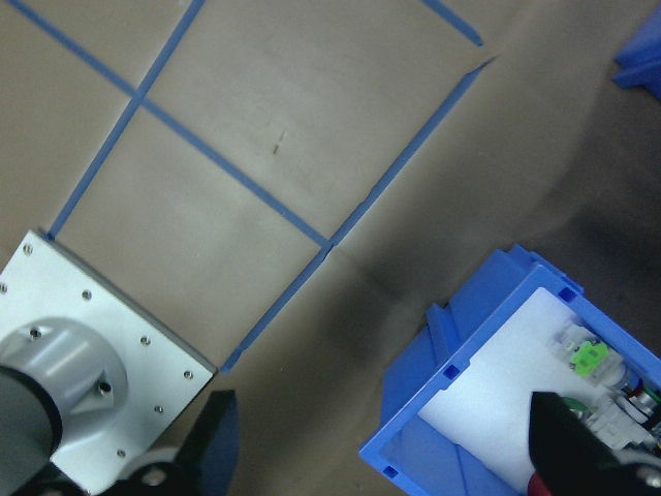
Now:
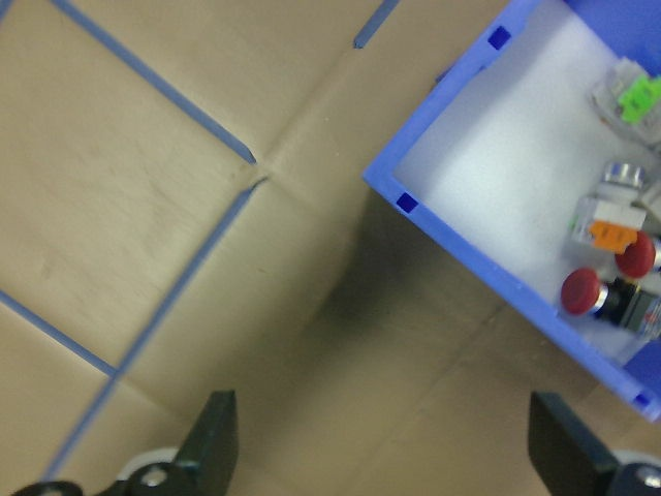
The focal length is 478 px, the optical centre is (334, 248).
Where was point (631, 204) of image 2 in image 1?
out of view
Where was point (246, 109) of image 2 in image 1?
out of view
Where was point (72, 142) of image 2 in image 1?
out of view
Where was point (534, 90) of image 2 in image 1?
out of view
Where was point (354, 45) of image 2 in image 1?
out of view
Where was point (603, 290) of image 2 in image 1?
out of view
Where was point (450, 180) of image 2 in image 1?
out of view
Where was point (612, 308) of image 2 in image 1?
out of view
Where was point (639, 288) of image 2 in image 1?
out of view
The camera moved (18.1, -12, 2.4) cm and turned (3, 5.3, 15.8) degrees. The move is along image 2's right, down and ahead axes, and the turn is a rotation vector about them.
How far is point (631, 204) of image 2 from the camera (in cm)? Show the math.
Same point in image 1: out of view, so can't triangulate
Depth by eye: about 35.1 cm
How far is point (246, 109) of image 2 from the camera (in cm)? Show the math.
Same point in image 1: out of view, so can't triangulate
Depth by eye: about 39.4 cm
